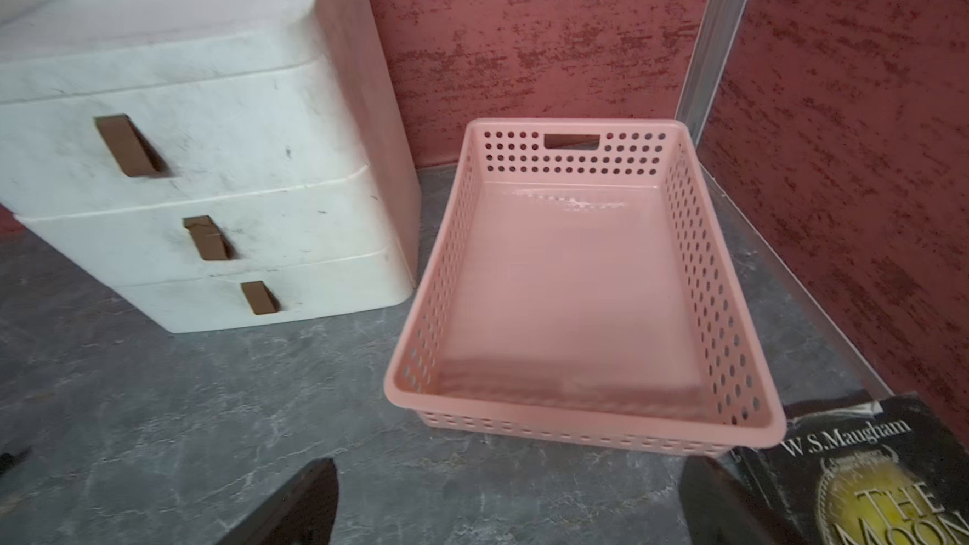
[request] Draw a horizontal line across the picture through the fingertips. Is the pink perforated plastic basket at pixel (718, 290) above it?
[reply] Yep.
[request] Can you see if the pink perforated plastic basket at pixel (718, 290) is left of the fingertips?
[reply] Nope.
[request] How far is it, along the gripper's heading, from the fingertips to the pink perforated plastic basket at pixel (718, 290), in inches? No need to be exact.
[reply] Around 8 inches to go.
